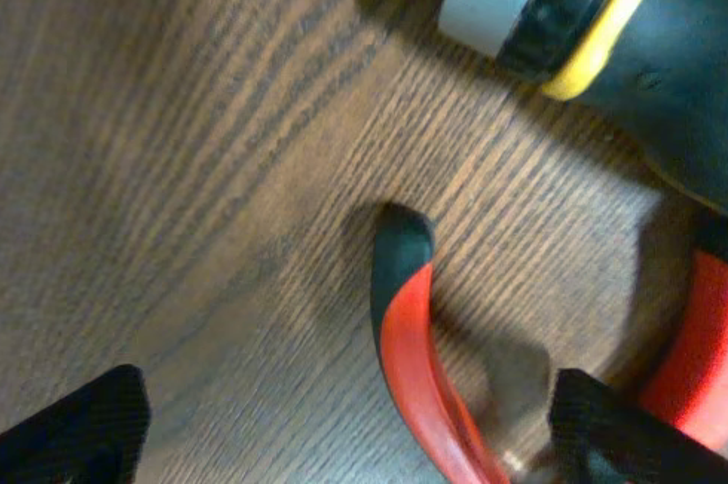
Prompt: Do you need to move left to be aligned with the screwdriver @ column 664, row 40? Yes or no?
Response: no

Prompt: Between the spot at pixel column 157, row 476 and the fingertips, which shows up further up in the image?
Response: the fingertips

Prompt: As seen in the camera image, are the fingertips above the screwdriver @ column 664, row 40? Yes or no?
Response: no

